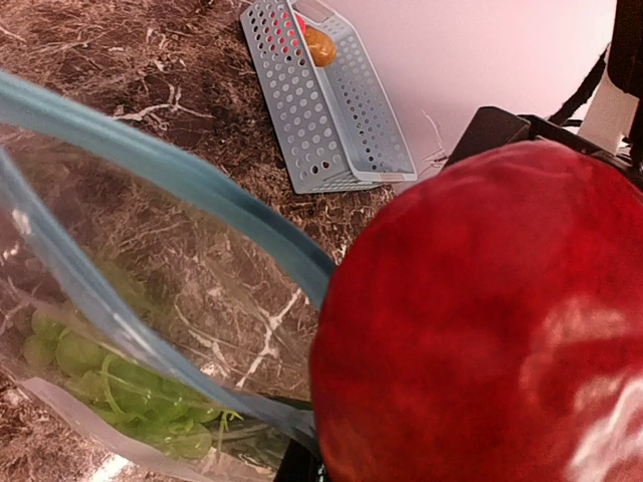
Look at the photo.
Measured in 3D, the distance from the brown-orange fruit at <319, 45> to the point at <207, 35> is 7.0 in.
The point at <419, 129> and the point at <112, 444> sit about 26.3 in from each other.
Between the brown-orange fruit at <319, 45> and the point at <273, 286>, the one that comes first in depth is the point at <273, 286>.
